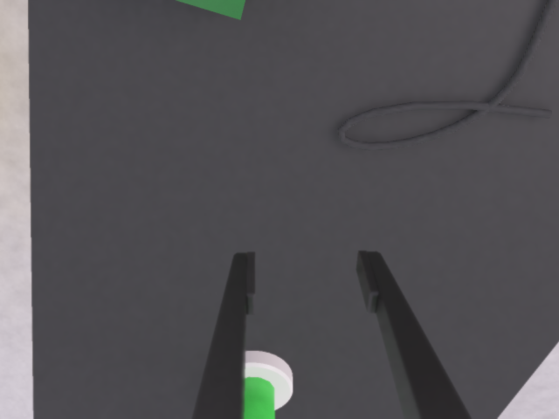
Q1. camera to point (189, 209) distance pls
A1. 47.6 cm

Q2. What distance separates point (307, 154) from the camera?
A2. 44.5 cm

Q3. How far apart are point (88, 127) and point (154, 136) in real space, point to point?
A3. 5.5 cm

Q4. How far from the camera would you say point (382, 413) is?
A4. 64.2 cm

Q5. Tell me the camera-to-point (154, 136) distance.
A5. 43.5 cm

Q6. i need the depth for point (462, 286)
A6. 52.8 cm

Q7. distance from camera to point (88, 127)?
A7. 42.9 cm

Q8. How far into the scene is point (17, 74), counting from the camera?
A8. 130.2 cm

